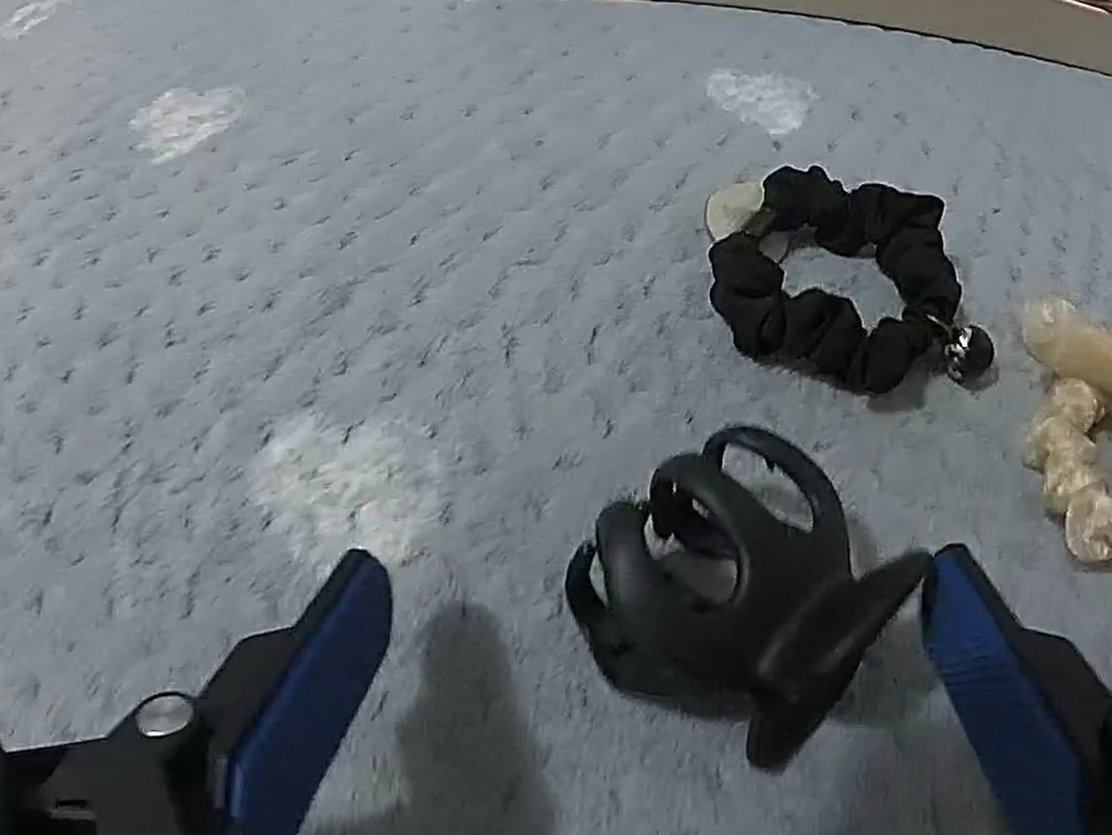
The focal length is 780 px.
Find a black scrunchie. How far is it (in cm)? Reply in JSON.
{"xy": [816, 328], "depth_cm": 16.8}
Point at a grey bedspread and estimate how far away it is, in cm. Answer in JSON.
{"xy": [122, 247], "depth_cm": 17.1}
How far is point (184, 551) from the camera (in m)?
0.128
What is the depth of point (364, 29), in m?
0.249
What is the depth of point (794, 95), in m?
0.252
